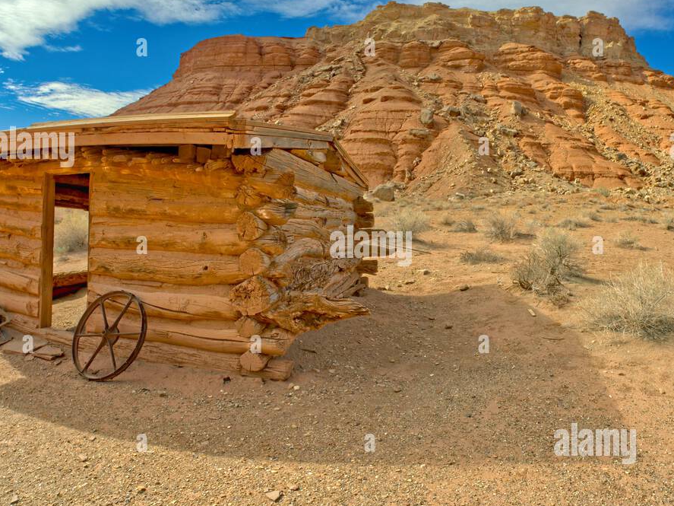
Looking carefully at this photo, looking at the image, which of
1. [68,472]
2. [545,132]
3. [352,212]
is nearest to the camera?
[68,472]

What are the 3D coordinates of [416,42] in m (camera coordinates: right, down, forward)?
(6.97, -18.14, 42.53)

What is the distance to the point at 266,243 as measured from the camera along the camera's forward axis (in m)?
4.72

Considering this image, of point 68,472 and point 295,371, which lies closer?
point 68,472

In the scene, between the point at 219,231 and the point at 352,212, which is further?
the point at 352,212

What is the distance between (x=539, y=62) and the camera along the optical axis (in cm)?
4244

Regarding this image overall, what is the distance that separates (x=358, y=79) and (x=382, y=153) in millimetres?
11987

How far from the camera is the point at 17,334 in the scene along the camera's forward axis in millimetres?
6321

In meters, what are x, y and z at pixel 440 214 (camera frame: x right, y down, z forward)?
(4.13, -1.52, 18.94)

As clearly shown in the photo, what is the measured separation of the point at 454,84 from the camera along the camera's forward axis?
1526 inches

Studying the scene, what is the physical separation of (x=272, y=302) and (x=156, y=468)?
69.8 inches

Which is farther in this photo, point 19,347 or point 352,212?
point 352,212

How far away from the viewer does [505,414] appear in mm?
4153

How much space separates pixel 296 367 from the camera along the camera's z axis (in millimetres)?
5073

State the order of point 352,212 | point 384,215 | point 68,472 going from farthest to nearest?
point 384,215, point 352,212, point 68,472

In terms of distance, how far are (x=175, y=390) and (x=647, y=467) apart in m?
4.04

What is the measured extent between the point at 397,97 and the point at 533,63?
15.6 meters

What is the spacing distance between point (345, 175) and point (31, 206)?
4225 millimetres

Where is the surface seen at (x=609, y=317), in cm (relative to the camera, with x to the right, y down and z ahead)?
(345, 82, 581)

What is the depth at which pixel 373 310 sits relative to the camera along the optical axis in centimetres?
714

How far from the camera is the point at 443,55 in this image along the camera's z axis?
4264 centimetres

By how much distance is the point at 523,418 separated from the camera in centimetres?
408

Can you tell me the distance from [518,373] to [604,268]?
15.9ft
